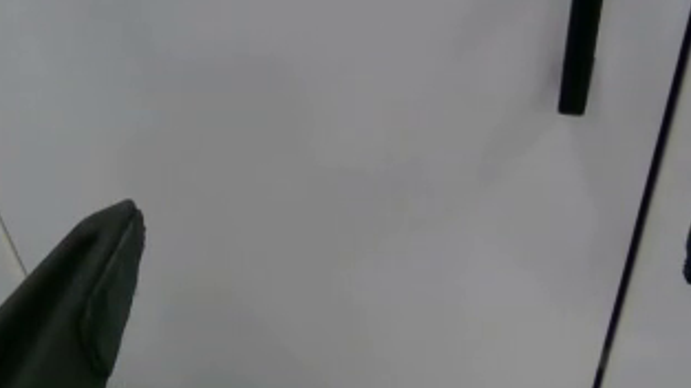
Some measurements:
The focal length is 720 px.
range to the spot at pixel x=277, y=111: 13.9 inches
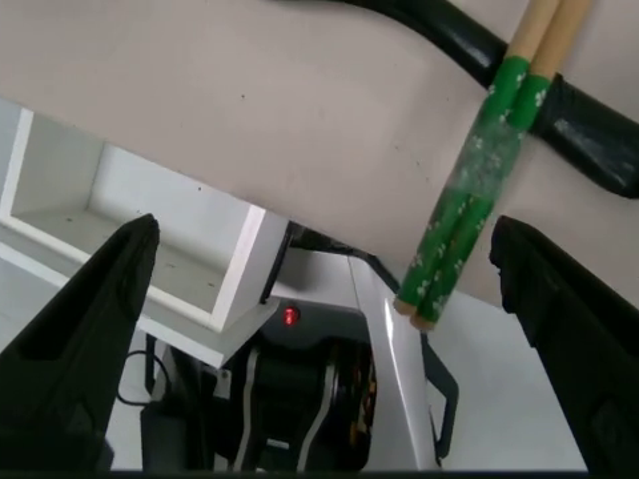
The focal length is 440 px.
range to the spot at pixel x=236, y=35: 6.1 inches
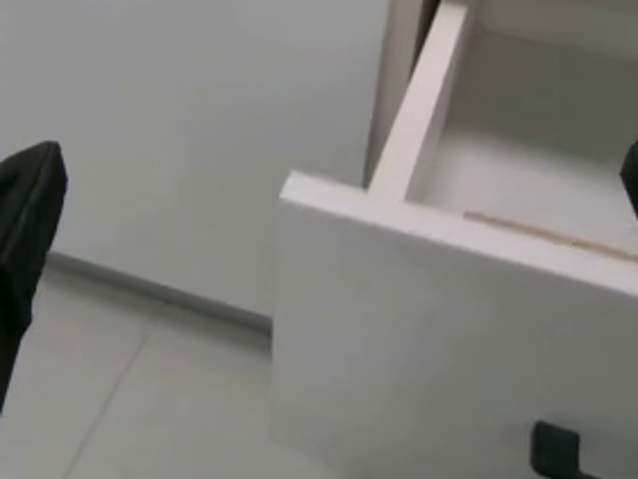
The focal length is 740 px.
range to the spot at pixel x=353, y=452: 17.0 inches
